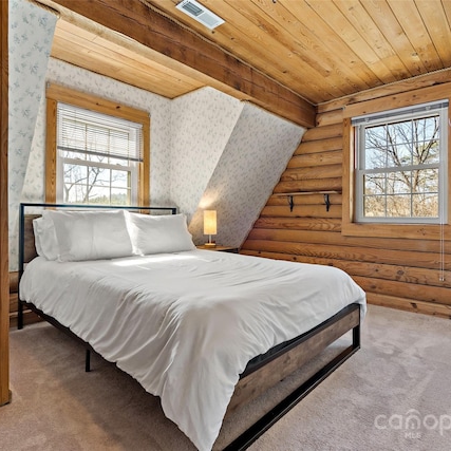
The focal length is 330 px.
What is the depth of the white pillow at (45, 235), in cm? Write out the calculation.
Opposite edges: (41, 216), (47, 260)
Real size ≈ 38.1 cm
Apparent size = √((47 − 41)² + (260 − 216)²) = 44 px
Distance = focal length × real size / apparent size = 330 × 38.1 / 44 = 285.8 cm
